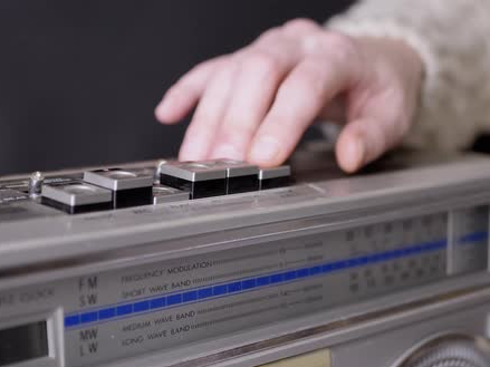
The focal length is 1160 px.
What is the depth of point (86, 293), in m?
0.338
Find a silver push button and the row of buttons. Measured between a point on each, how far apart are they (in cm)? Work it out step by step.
Silver push button: at (124, 185), depth ≈ 35.5 cm
Row of buttons: at (156, 184), depth ≈ 38.2 cm
Difference across the image ≈ 1.0 cm
Depth difference = 38.2 − 35.5 = 2.7 cm
Distance = √(difference across the image² + depth difference²) = √(1.0² + 2.7²) = 2.9 cm
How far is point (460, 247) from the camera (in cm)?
42.6
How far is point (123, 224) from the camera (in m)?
0.338
